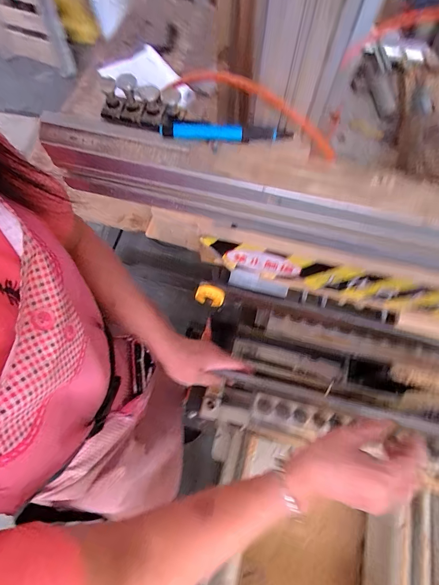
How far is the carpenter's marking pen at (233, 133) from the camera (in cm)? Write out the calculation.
Edge pixels: (158, 129), (293, 137)
Actual size parallel to the image plane ≈ 12.8 cm
Apparent size = √((293 − 158)² + (137 − 129)²) = 135 px
Focal length ≈ 310 px
Depth = focal length × actual size / apparent size = 310 × 12.8 / 135 = 29.4 cm
